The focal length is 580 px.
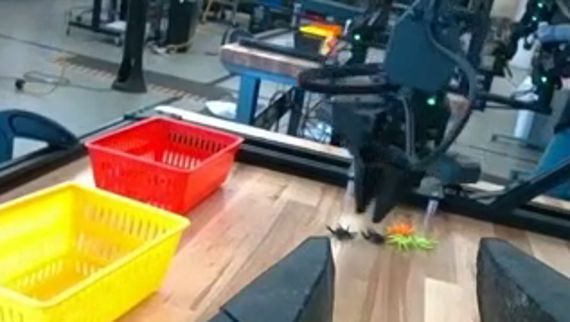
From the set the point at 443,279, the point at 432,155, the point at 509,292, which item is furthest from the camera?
the point at 443,279

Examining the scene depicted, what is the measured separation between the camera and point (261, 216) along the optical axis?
64.0cm

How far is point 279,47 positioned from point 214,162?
1412mm

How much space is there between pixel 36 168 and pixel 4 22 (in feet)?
17.827

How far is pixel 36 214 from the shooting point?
46.2 cm

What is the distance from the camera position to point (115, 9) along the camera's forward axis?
5501mm

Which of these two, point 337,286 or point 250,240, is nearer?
point 337,286

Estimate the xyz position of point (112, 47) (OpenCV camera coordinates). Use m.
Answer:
(-1.526, -1.017, 5.484)

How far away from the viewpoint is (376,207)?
595 millimetres

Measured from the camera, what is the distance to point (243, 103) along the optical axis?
6.245 feet

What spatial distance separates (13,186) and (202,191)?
0.588 ft

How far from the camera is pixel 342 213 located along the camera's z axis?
2.259 feet

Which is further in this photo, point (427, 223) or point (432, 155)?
point (427, 223)

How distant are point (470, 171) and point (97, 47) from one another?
17.264 feet

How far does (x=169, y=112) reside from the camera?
0.919 m

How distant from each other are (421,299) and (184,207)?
0.820ft

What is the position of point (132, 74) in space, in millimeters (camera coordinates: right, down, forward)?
(-1103, -632, 4466)

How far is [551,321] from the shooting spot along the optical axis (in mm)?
71

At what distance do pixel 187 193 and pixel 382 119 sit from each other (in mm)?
204

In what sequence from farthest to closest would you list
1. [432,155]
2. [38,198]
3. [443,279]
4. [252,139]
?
[252,139] > [443,279] > [432,155] > [38,198]

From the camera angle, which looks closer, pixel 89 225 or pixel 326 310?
pixel 326 310

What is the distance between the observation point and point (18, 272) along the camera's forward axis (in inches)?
17.54

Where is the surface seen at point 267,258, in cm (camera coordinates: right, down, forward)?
(-1.5, 9.1, 54.9)
